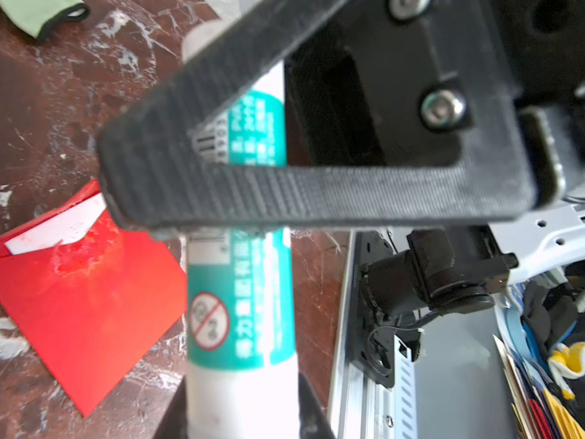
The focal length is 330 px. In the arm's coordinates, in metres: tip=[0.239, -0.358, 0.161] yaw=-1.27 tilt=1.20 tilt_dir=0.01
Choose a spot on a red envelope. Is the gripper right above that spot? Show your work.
Red envelope: pixel (92, 295)
Going straight down, the gripper lands at: (94, 427)
Offset right in the image ~ -0.021 m
Offset up in the image ~ 0.068 m
Image right, in the arm's axes = (cos(yaw), sin(yaw)) = (cos(-1.27), sin(-1.27)) = (0.296, -0.955)
Image up, in the arm's axes = (-sin(yaw), cos(yaw)) = (0.955, 0.296)
Move = offset right * image right + offset up * image up = -0.021 * (0.296, -0.955) + 0.068 * (0.955, 0.296) = (0.059, 0.040) m
Target = tip + move = (0.239, -0.358) + (0.059, 0.040) = (0.298, -0.318) m
Distance to move = sqrt(0.059**2 + 0.040**2) = 0.071 m
Lined up (within 0.02 m)? 0.071 >= 0.02, so no
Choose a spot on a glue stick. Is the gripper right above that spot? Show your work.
Glue stick: pixel (243, 407)
Going straight down, the gripper lands at: (94, 427)
Offset right in the image ~ -0.021 m (as if seen from straight overhead; perspective puts the point's pixel right of the landing spot)
Offset up in the image ~ -0.008 m (as if seen from straight overhead; perspective puts the point's pixel above the landing spot)
Image right, in the arm's axes = (cos(yaw), sin(yaw)) = (cos(-1.27), sin(-1.27)) = (0.296, -0.955)
Image up, in the arm's axes = (-sin(yaw), cos(yaw)) = (0.955, 0.296)
Move = offset right * image right + offset up * image up = -0.021 * (0.296, -0.955) + (-0.008) * (0.955, 0.296) = (-0.014, 0.018) m
Target = tip + move = (0.239, -0.358) + (-0.014, 0.018) = (0.225, -0.340) m
Distance to move = sqrt((-0.014)**2 + 0.018**2) = 0.023 m
Lined up (within 0.02 m)? 0.023 >= 0.02, so no
